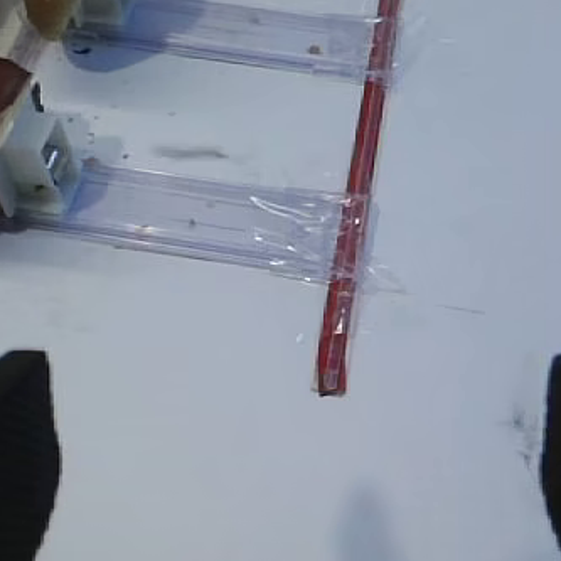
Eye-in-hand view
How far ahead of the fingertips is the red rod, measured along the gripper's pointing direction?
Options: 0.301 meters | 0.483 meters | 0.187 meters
0.187 meters
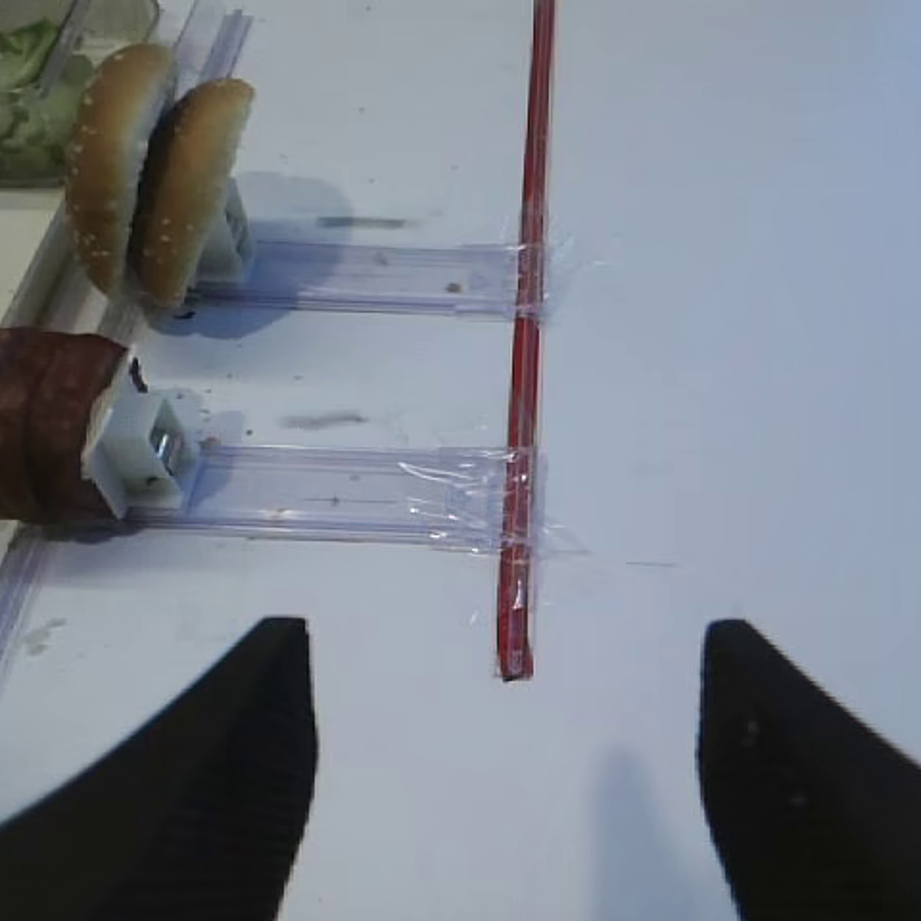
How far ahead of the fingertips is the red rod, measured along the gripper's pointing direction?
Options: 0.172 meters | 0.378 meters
0.172 meters
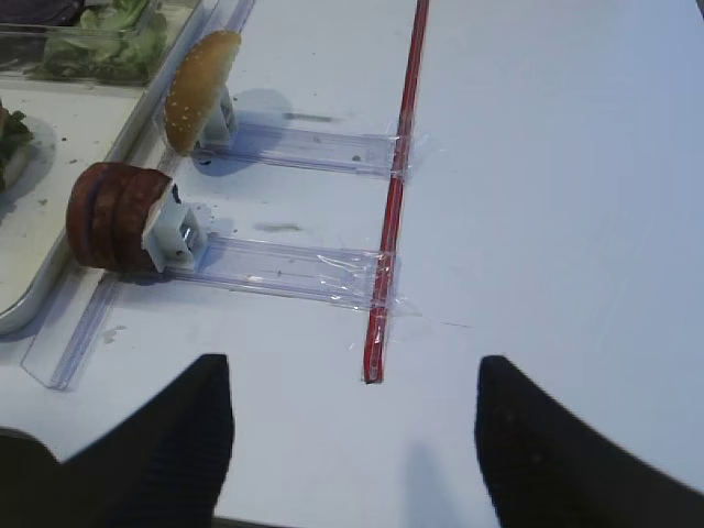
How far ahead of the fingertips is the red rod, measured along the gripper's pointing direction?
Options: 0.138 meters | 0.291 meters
0.291 meters
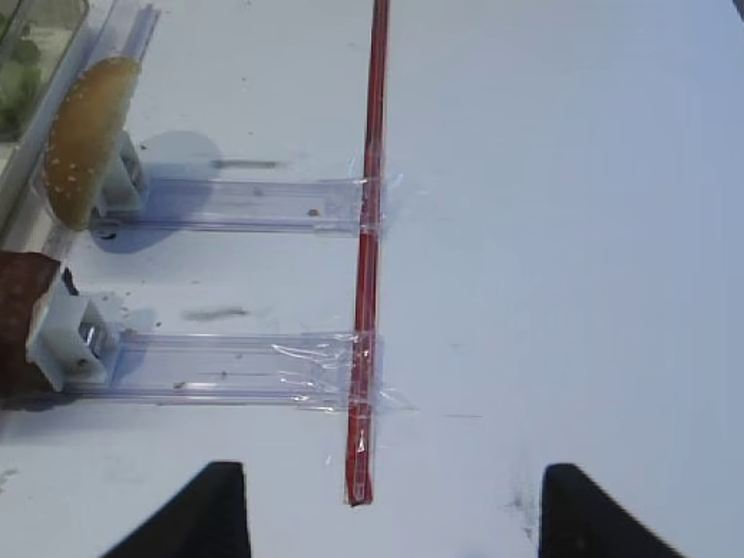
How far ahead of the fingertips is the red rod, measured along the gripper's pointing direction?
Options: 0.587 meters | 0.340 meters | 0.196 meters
0.340 meters
